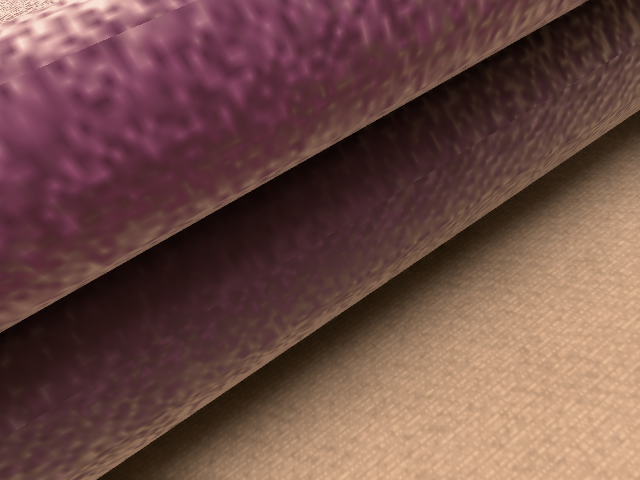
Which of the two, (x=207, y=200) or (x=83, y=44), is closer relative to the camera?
(x=83, y=44)

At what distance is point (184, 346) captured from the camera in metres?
0.13

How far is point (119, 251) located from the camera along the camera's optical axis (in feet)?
0.32

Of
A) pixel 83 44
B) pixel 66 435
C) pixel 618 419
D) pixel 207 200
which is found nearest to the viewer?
pixel 83 44

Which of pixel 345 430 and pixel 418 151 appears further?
pixel 345 430

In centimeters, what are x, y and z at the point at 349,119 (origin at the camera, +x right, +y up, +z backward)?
(0.8, 3.4, -11.2)

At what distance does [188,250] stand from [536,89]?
0.15 metres

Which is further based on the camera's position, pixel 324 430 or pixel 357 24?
pixel 324 430

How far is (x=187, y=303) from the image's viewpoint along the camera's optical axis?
5.15 inches

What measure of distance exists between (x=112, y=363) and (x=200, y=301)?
0.03 metres

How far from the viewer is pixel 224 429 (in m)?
0.20

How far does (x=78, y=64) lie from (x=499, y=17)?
11.2 cm

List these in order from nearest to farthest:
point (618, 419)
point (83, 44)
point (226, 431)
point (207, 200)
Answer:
point (83, 44) < point (207, 200) < point (618, 419) < point (226, 431)

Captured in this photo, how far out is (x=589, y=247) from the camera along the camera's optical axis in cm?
22.6

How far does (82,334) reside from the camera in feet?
0.41

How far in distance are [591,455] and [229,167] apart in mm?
185

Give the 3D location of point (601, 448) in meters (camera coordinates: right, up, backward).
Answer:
(0.117, -0.087, -0.165)

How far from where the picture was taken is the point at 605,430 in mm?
169

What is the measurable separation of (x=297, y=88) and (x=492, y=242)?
0.19m

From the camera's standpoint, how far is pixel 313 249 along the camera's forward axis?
0.14 m

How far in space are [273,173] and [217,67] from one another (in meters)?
0.04

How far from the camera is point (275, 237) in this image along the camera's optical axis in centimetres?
13.8

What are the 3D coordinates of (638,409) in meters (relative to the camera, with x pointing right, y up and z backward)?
(0.138, -0.073, -0.171)
